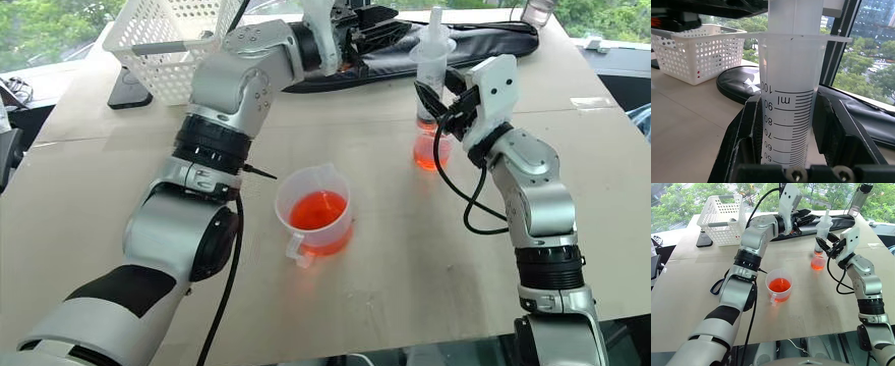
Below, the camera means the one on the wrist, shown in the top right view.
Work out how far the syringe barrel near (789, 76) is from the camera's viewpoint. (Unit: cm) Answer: 7.6 cm
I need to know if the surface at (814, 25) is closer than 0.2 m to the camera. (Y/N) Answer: Y
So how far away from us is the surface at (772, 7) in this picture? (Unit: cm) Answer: 7.1 cm
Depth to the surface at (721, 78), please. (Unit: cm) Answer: 40.9 cm
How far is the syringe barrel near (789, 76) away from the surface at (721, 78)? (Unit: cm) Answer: 36.5 cm
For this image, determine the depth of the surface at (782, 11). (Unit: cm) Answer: 7.0 cm
